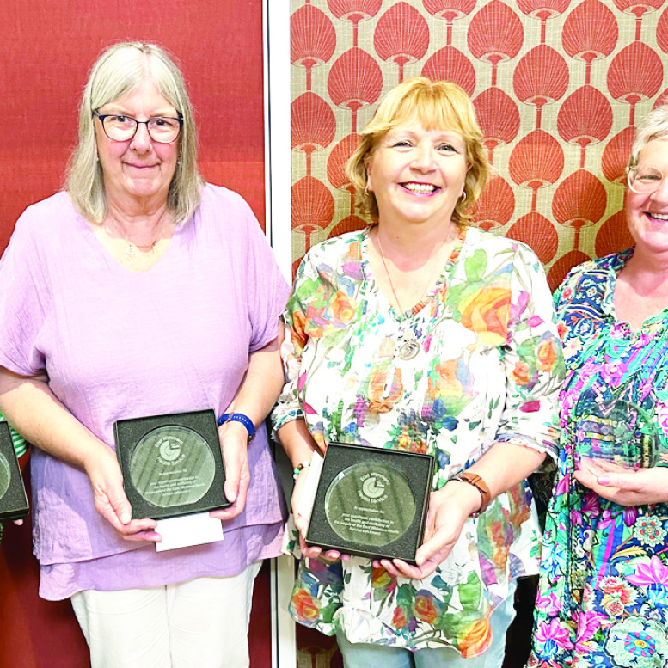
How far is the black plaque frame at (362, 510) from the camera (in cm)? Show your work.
Edges: (315, 493), (427, 511)
Real size ≈ 23.0 cm
Size in the image = √((427 − 315)² + (511 − 493)²) = 113 px
Focal length ≈ 720 px
Distance from the camera = focal length × real size / size in the image = 720 × 23.0 / 113 = 146.5 cm
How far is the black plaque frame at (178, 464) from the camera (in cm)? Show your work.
Edges: (162, 414), (178, 517)
Real size ≈ 22.2 cm
Size in the image = √((178 − 162)² + (517 − 414)²) = 104 px
Distance from the camera = focal length × real size / size in the image = 720 × 22.2 / 104 = 153.7 cm
